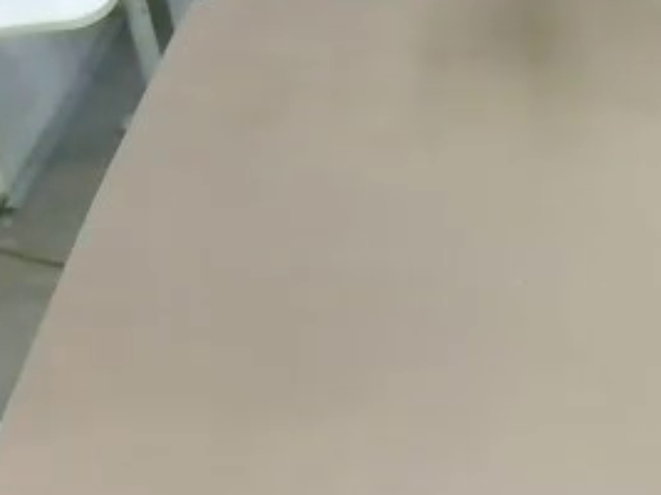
Q: Length of the straight line joining the table located at 434,313 and pixel 58,58?
A) 212.5 cm
B) 660.7 cm
C) 1165.1 cm
D) 374.7 cm
A: A)
Q: Camera distance of pixel 58,58?
A) 251.0 cm
B) 424.0 cm
A: A)
Q: Can you measure pixel 404,241 to pixel 216,266?
A) 28.3 cm
B) 15.6 cm
A: B)
Q: Could you estimate how far pixel 350,278 is from the camera?
A) 138.5 cm
B) 70.8 cm
C) 36.2 cm
D) 18.5 cm
A: B)
